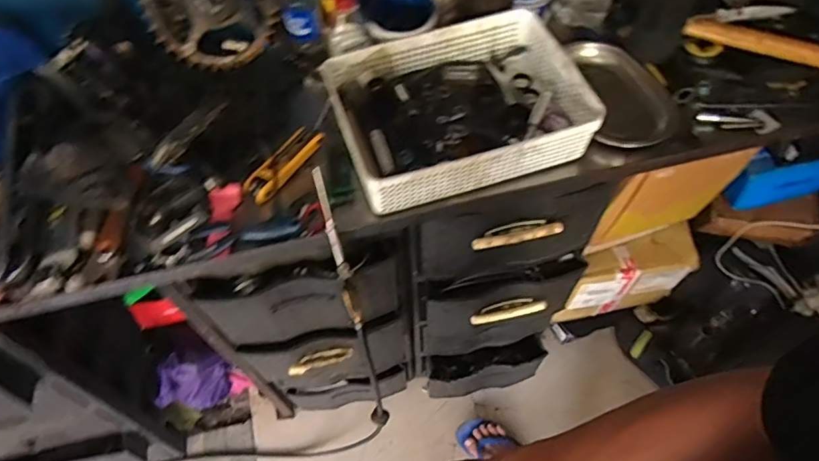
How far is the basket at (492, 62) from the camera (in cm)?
76.8
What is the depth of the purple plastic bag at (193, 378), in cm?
131.3
